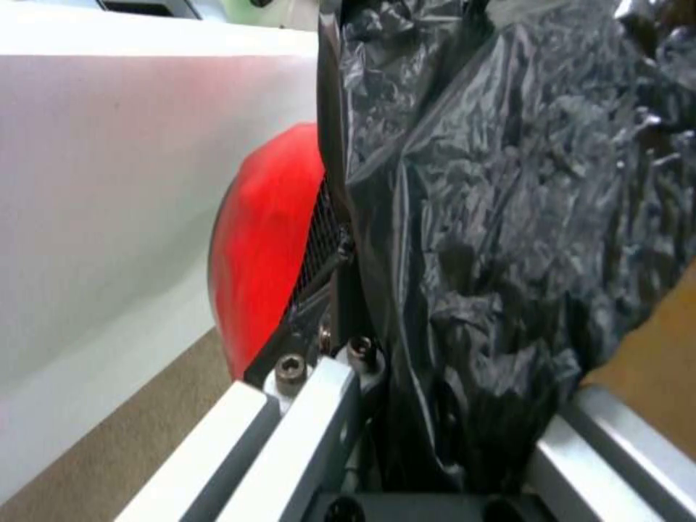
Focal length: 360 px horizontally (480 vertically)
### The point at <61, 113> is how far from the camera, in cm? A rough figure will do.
17

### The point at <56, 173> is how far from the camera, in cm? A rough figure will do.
19

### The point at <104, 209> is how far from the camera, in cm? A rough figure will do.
23

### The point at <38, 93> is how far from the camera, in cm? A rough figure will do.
16

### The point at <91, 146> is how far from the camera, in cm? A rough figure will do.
20

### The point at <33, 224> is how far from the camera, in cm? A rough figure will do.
20

